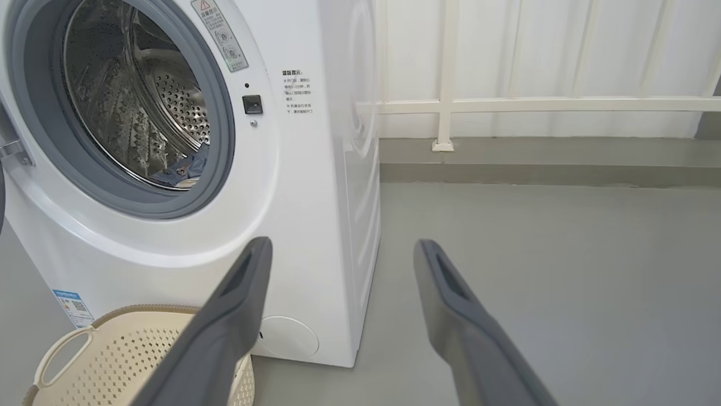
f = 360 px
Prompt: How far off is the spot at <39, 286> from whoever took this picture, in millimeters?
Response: The spot at <39, 286> sits about 836 mm away.

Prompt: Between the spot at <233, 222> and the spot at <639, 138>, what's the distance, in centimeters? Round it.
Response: About 141 cm apart.

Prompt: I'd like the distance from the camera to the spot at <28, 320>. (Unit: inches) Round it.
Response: Roughly 29 in.

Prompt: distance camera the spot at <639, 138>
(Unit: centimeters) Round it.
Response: It's about 128 cm away.

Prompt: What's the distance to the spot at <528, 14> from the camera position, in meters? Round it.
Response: The camera is 1.06 m from the spot at <528, 14>.

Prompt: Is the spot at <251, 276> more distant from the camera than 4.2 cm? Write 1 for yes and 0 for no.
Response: 1

